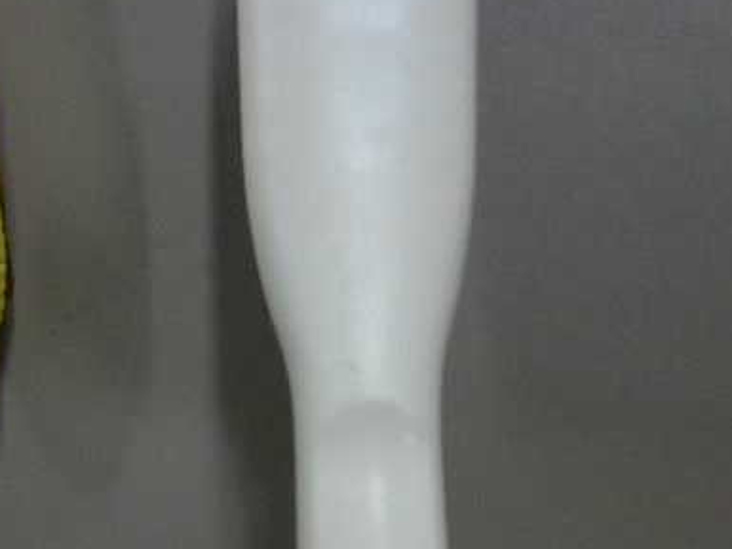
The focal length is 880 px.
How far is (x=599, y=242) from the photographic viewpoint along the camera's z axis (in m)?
0.235

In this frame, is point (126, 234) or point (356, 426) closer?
point (356, 426)

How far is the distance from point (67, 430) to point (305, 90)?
0.156 meters

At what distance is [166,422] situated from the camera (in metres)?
0.248

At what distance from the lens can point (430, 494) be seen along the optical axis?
0.137 meters

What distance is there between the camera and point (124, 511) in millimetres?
251

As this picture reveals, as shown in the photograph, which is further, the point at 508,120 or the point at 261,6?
the point at 508,120

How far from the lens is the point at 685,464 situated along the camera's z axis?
0.773ft

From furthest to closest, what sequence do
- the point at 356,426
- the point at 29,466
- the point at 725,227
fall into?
the point at 29,466 → the point at 725,227 → the point at 356,426

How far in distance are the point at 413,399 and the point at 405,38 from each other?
0.186 ft

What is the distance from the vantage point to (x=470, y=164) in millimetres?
149

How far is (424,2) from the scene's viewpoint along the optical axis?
0.141 meters

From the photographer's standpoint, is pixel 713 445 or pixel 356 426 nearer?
pixel 356 426

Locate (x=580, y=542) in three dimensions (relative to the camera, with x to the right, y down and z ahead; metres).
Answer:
(0.057, 0.071, 0.239)

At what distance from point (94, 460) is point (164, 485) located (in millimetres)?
22

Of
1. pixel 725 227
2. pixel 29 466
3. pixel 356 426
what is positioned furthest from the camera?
pixel 29 466

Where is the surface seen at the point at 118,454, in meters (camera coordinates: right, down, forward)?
(-0.072, 0.053, 0.250)

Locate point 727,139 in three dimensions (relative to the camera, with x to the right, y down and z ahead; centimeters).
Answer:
(9.1, -3.4, 23.1)

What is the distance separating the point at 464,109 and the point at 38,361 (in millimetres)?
162

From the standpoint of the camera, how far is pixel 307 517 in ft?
0.448

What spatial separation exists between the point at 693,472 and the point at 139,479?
0.494 ft

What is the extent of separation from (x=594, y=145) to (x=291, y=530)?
13.5 cm

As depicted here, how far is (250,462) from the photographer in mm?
247
